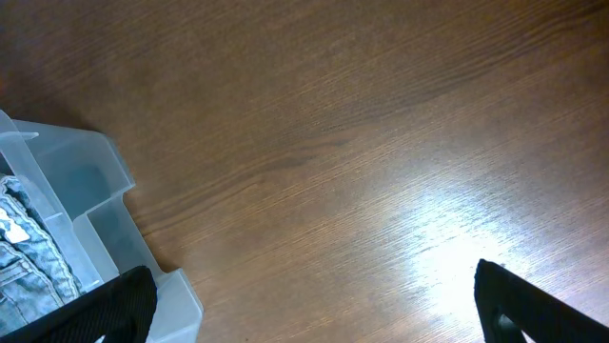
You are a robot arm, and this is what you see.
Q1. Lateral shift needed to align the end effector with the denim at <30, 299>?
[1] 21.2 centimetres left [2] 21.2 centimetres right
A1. [1] 21.2 centimetres left

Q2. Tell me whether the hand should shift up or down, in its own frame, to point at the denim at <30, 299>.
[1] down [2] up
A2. [1] down

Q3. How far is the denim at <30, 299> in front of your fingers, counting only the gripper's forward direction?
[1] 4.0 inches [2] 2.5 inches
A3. [1] 4.0 inches

